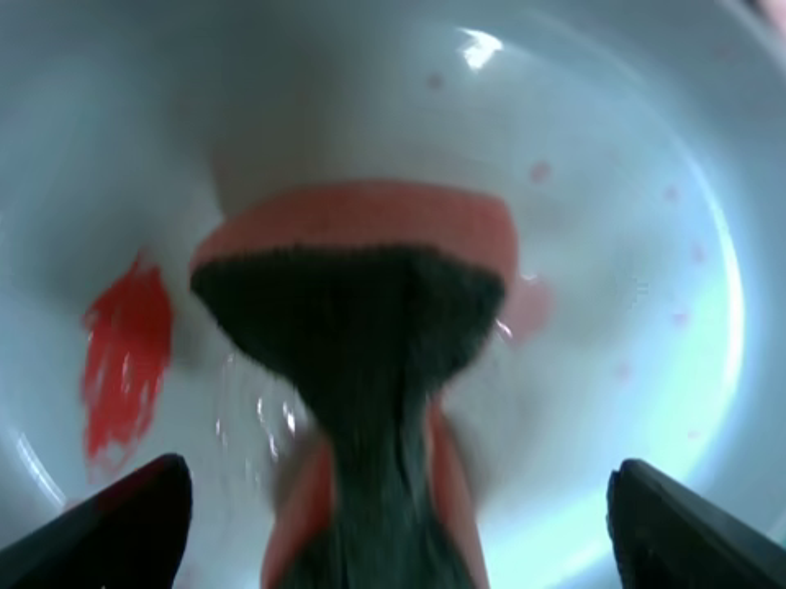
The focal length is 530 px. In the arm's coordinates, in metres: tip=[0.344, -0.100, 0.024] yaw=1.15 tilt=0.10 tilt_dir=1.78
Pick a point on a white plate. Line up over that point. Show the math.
White plate: pixel (659, 154)
Going straight down, the gripper lands at: (395, 484)
Error right in the picture ~ 0.047 m
Error up in the picture ~ 0.055 m
Picture right, in the arm's axes = (cos(yaw), sin(yaw)) = (cos(1.15), sin(1.15)) = (0.408, 0.913)
Picture up, in the arm's axes = (-sin(yaw), cos(yaw)) = (-0.913, 0.408)
Move = error right * picture right + error up * picture up = 0.047 * (0.408, 0.913) + 0.055 * (-0.913, 0.408) = (-0.031, 0.065) m
Target = tip + move = (0.344, -0.100) + (-0.031, 0.065) = (0.313, -0.035) m
Length of the move = sqrt((-0.031)**2 + 0.065**2) = 0.072 m
Already lined up (within 0.02 m)? 0.072 >= 0.02, so no
